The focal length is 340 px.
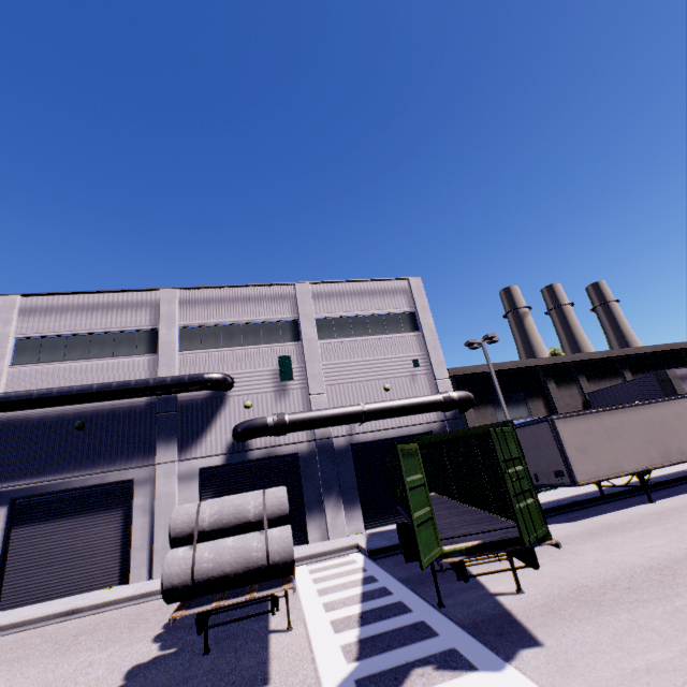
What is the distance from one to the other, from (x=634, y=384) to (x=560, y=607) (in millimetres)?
32158

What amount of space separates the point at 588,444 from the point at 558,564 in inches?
274

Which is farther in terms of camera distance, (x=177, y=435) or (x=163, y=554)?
(x=177, y=435)

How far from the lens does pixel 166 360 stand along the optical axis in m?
19.0

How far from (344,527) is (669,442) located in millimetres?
15373

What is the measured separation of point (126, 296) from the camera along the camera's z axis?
20.1 metres

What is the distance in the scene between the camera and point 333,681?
582 cm

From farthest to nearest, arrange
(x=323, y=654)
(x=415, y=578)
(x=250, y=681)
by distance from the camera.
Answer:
(x=415, y=578)
(x=323, y=654)
(x=250, y=681)

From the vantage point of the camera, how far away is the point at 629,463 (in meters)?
14.4

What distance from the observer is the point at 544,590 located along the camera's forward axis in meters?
7.82

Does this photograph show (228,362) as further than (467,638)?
Yes

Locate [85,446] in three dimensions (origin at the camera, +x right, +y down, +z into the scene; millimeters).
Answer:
(-12694, 5041, 16891)

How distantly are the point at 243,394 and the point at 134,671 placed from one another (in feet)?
41.3

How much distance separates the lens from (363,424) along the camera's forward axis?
1988 centimetres

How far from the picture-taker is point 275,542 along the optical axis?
6605 mm

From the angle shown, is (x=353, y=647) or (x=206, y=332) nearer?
(x=353, y=647)

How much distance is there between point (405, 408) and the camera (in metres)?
19.1

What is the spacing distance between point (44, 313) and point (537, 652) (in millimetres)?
24601

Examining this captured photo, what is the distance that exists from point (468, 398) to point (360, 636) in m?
15.1

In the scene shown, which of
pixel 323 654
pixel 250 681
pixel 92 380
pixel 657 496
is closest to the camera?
pixel 250 681

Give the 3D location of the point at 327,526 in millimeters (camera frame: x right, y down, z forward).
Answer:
(-786, 9241, 17344)

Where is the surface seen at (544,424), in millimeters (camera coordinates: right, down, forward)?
(8679, 3495, 14812)

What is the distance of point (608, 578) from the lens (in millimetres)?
7898
